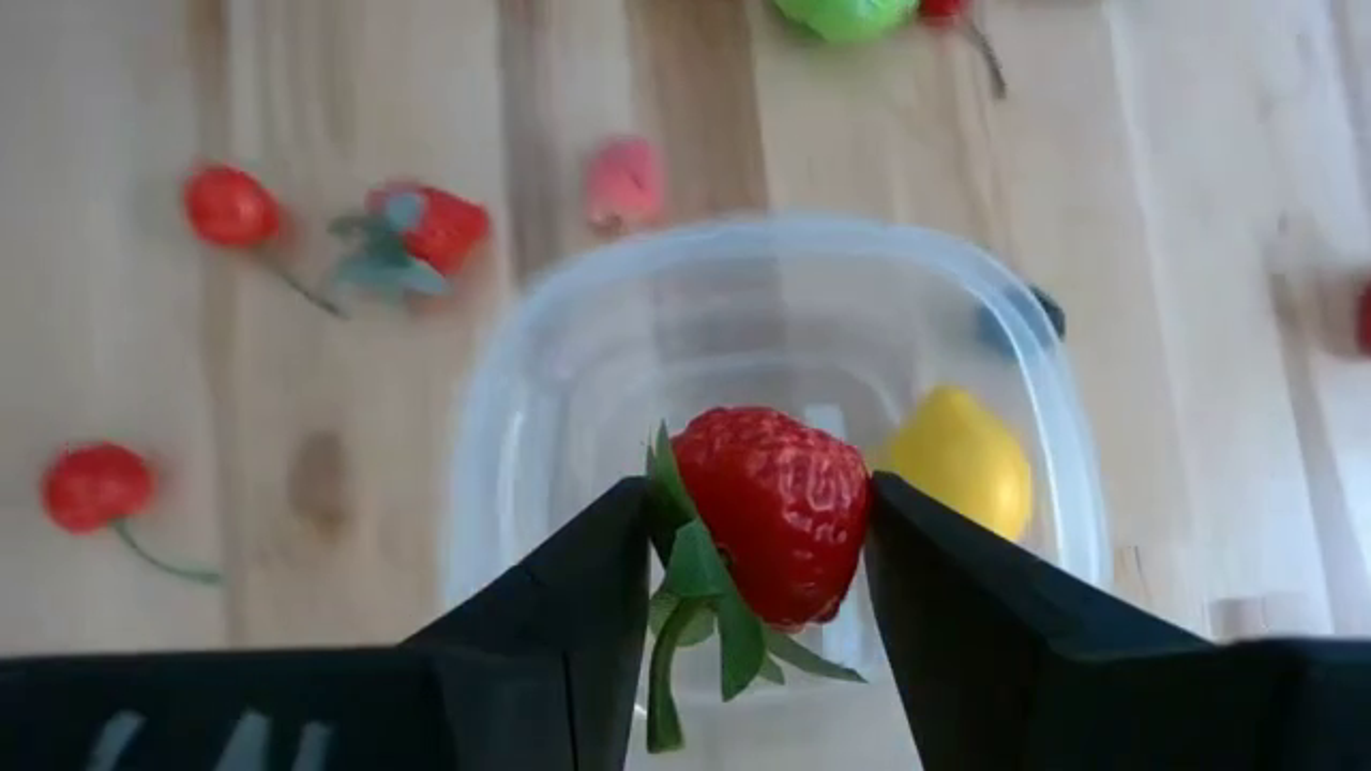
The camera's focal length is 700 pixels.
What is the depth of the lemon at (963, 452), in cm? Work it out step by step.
True span ~ 4.0 cm
Edges: (904, 421), (1034, 491)
Apparent span = sqrt((1034 - 904)**2 + (491 - 421)**2) = 148 px
Distance = focal length * true span / apparent span = 700 * 4.0 / 148 = 18.9 cm
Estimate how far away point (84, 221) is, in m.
0.231
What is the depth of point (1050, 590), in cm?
6.9
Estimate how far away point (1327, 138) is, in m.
0.267
